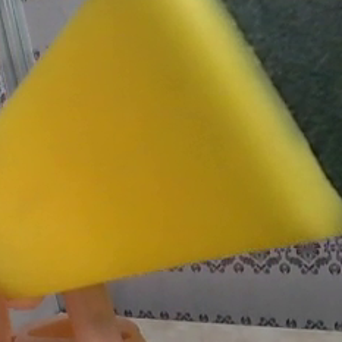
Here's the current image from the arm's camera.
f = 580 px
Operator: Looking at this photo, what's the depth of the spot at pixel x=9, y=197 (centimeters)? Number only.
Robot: 6.0
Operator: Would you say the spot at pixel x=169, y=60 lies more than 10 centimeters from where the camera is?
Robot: no
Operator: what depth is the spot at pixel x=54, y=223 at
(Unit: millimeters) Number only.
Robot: 60
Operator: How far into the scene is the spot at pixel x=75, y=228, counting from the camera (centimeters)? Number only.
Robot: 5.9
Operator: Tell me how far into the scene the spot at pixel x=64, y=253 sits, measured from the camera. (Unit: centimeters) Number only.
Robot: 6.0
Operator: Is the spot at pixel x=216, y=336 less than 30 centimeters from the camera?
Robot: no
